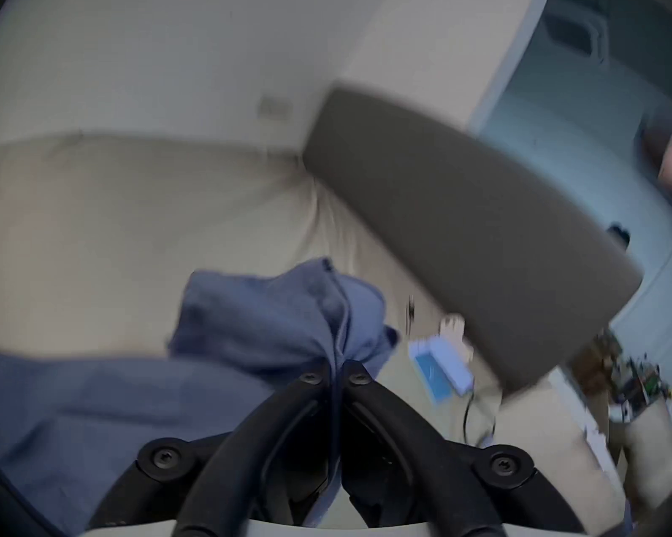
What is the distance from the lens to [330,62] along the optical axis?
0.959 metres

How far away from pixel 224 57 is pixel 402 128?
34.22 inches

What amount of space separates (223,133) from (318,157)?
51.0cm

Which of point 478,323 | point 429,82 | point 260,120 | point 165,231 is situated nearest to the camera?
point 165,231

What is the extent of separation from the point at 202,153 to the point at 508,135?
433.0 cm

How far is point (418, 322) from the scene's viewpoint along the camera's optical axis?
606 mm

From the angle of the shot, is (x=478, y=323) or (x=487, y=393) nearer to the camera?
(x=487, y=393)

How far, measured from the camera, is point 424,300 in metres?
0.689

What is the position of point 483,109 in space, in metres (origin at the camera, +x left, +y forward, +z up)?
(-0.502, 0.596, 0.538)

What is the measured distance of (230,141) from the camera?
3.456ft

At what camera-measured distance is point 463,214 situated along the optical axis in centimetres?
58.1

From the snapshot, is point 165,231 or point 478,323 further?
point 478,323

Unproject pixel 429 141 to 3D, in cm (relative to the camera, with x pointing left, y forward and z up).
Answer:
(-28.9, 63.3, 39.0)

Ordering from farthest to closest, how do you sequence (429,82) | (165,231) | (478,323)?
1. (429,82)
2. (478,323)
3. (165,231)

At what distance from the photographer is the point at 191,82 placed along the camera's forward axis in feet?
2.395

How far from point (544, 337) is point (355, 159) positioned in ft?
2.896

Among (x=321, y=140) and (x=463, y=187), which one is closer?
(x=463, y=187)

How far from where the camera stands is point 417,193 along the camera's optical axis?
2.264ft

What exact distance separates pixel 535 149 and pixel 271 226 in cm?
420.4

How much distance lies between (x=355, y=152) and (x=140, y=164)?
2.709ft

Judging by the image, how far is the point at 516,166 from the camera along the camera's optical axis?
17.74 inches

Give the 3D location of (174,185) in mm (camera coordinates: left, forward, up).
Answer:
(498, 605, 247)

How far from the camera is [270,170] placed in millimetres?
972
